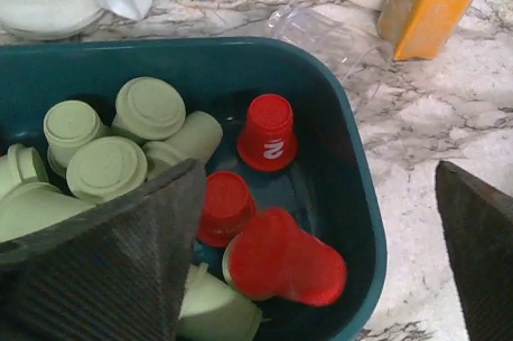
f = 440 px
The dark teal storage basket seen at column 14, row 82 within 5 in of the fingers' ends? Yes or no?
no
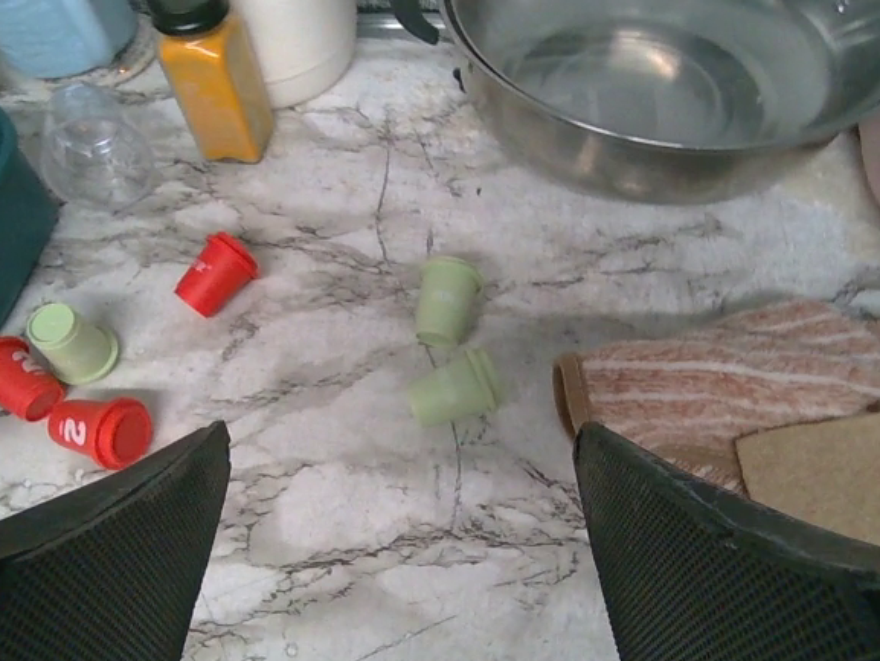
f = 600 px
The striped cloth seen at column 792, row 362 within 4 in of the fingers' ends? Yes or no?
no
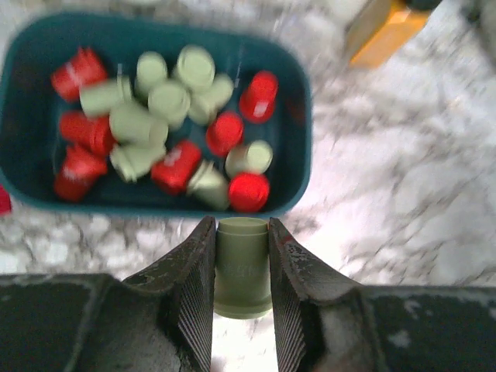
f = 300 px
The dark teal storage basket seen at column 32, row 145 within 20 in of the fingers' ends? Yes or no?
yes
